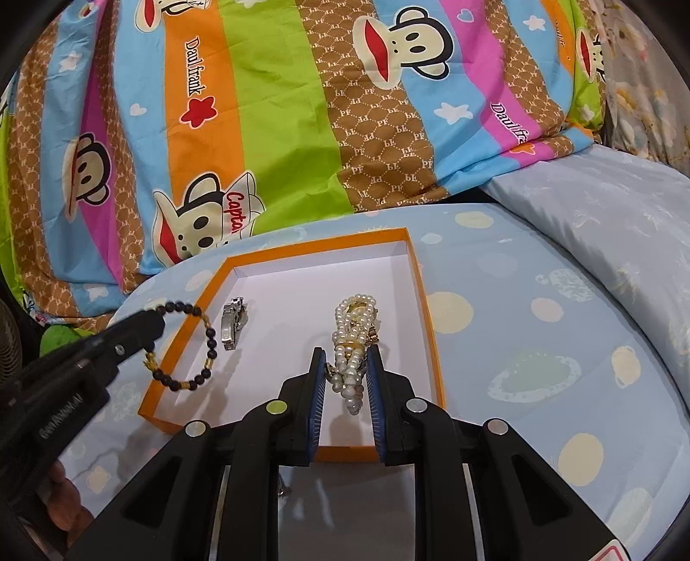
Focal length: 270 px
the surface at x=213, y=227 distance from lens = 15.1 in.
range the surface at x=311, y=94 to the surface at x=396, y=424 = 17.6 in.
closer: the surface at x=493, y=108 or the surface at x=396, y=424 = The surface at x=396, y=424.
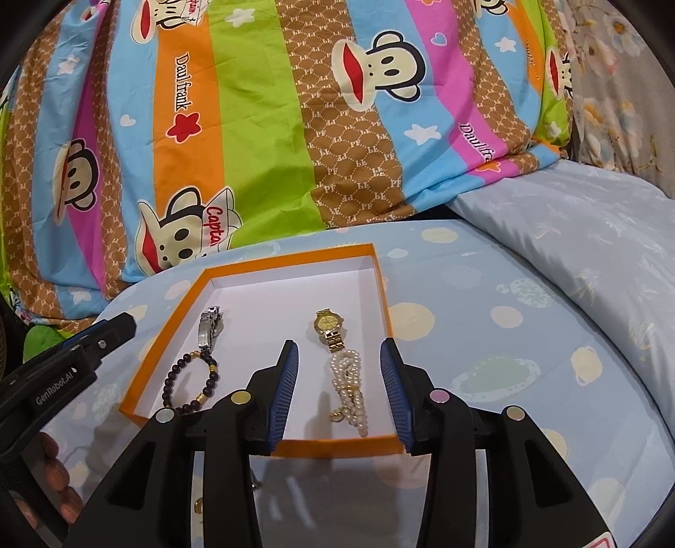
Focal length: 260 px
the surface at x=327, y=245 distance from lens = 13.7 in.
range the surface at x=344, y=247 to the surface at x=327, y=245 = 2.9 in.
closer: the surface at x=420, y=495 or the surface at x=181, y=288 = The surface at x=420, y=495.
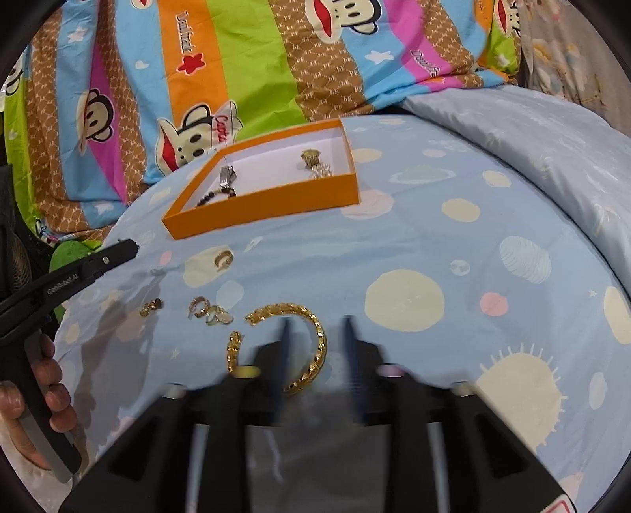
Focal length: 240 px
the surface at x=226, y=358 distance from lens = 5.3 in.
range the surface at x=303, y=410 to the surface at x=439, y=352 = 3.0 in.
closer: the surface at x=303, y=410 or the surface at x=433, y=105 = The surface at x=303, y=410.
